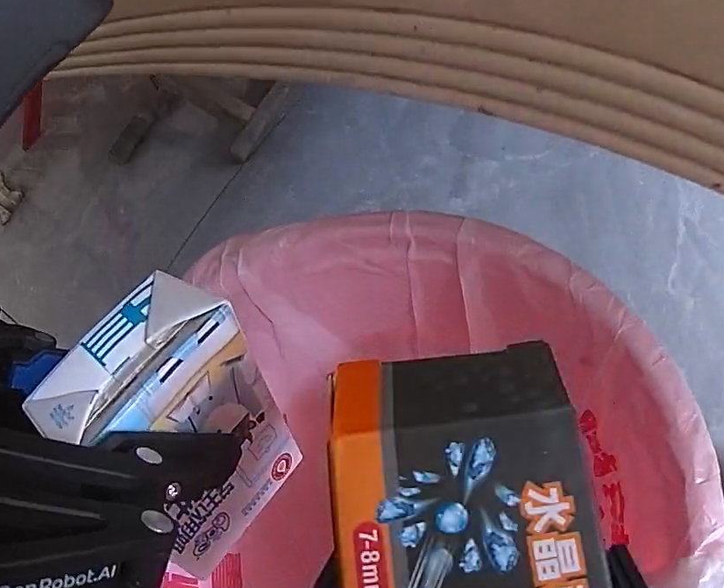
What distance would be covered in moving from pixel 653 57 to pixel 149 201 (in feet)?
2.29

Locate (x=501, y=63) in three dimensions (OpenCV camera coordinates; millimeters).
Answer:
(29, -54, 113)

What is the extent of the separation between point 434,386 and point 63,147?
0.99 m

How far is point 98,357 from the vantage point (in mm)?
144

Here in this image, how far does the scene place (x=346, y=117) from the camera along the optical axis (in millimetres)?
648

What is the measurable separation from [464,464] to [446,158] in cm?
51.7

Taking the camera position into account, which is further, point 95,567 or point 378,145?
point 378,145

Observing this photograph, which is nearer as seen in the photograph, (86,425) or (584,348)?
(86,425)

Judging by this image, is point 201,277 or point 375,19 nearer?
point 375,19

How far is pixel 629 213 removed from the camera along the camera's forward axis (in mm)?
485

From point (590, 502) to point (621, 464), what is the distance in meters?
0.14

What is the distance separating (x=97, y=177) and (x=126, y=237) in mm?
179

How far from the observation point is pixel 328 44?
0.445ft

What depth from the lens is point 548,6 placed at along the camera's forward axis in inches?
3.61

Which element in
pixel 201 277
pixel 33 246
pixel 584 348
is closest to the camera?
pixel 584 348

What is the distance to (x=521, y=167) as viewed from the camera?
1.781 feet

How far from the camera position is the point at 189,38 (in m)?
0.16

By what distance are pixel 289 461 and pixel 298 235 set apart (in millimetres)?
90

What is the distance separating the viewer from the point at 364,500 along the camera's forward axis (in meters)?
0.09

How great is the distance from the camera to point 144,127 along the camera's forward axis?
29.82 inches

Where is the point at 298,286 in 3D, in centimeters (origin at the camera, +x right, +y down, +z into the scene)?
(-2.8, -0.4, 23.8)

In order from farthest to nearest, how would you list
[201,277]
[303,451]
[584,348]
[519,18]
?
[303,451]
[201,277]
[584,348]
[519,18]

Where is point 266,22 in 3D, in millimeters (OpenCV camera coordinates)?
(-30, -77, 138)
